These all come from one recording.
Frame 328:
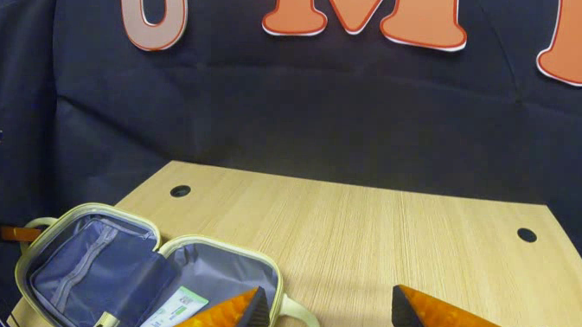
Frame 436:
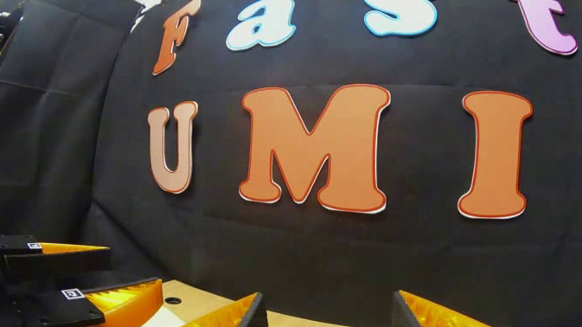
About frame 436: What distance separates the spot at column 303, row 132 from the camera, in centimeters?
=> Around 62.8 centimeters
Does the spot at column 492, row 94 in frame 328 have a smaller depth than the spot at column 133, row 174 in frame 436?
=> Yes
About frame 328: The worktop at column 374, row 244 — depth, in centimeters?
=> Around 48.2 centimeters
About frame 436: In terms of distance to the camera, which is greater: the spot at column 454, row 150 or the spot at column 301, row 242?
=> The spot at column 301, row 242
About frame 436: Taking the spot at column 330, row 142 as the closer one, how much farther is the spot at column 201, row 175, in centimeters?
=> Around 16.6 centimeters
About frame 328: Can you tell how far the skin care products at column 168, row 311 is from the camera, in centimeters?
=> Around 32.1 centimeters
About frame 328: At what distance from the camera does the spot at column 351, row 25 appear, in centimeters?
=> Around 42.0 centimeters
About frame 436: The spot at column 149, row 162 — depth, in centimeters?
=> Around 87.3 centimeters
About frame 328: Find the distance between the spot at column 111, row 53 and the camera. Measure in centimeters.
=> Around 59.0 centimeters
